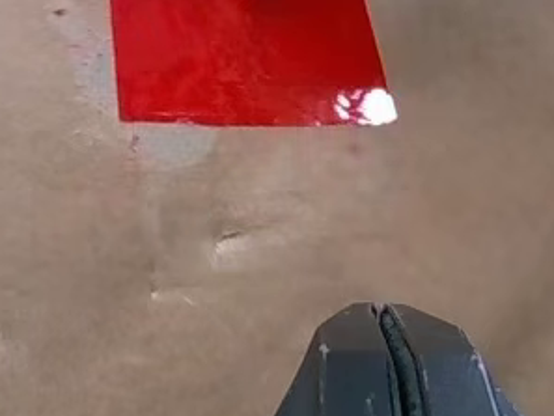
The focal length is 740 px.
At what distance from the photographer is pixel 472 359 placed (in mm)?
73

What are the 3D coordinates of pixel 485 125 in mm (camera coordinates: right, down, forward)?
(35, -14, 123)

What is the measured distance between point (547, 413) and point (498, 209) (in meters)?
0.034

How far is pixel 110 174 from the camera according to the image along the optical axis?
0.109m

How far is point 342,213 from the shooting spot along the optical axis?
4.35 inches

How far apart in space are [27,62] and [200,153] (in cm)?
3.0

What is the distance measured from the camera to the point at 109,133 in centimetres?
11.2

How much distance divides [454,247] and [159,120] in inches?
1.91

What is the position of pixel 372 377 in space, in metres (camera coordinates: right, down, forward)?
(0.009, 0.017, 0.070)

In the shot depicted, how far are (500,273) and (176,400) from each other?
51mm

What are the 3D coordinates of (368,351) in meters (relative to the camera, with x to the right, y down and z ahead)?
(0.010, 0.015, 0.077)

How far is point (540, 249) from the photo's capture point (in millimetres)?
111

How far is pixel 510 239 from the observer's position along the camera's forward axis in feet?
0.367

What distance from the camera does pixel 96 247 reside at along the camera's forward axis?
10.3 cm

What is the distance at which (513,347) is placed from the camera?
11.0 cm

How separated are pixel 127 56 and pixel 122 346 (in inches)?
1.85

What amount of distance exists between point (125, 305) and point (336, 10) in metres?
0.067

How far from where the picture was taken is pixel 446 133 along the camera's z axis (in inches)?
4.78
